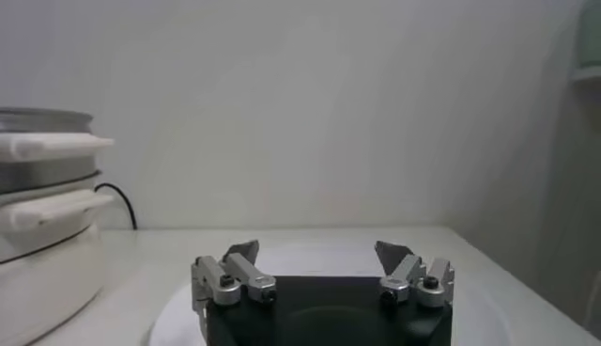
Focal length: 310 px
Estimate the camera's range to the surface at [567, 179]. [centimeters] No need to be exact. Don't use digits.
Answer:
Sixty centimetres.
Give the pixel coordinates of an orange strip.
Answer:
No orange strip visible.
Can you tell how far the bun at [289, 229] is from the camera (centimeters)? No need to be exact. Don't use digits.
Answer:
Bun not found.
